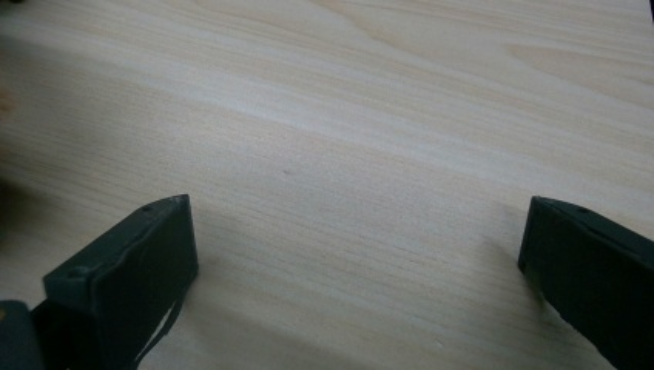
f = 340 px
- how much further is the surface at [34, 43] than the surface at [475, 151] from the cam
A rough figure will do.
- Roughly 2cm.
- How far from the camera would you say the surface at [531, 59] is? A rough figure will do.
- 14cm or so.
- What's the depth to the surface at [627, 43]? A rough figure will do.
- Its depth is about 14cm.
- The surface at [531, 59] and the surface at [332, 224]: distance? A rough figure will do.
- approx 11cm
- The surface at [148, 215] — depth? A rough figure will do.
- That's 7cm.
